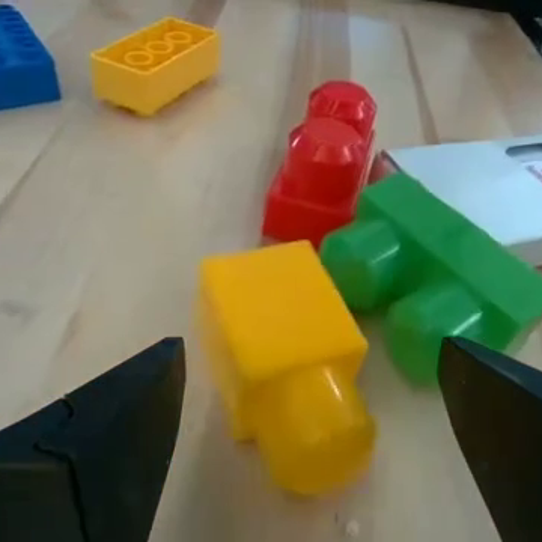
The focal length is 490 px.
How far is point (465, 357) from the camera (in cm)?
9.5
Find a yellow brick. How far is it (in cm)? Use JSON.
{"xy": [280, 362], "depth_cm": 10.8}
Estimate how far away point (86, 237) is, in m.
0.171
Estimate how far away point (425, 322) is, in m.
0.132
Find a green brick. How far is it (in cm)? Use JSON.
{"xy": [438, 279], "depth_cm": 13.9}
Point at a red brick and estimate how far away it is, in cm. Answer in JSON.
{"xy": [316, 158], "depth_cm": 15.9}
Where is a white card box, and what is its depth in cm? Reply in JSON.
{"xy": [514, 196], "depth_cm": 18.1}
